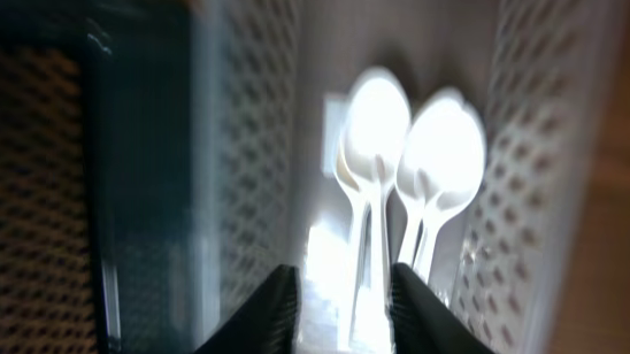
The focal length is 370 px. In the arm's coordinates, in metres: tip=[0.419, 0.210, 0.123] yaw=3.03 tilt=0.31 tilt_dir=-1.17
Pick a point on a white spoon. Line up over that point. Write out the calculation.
White spoon: at (448, 154)
Where the gripper would land: (370, 182)
Gap right in the image ≈ 0.042 m
Gap up in the image ≈ 0.020 m
Image right, in the arm's axes = (cos(yaw), sin(yaw)) = (cos(3.03), sin(3.03)) = (-0.994, 0.111)
Image up, in the arm's axes = (-sin(yaw), cos(yaw)) = (-0.111, -0.994)
Move = gap right × image right + gap up × image up = 0.042 × (-0.994, 0.111) + 0.020 × (-0.111, -0.994) = (-0.044, -0.015) m
New position = tip + move = (0.419, 0.210) + (-0.044, -0.015) = (0.375, 0.195) m
Length of the move = √((-0.044)² + (-0.015)²) = 0.046 m
Lined up already (within 0.02 m)? 0.046 ≥ 0.02, so no
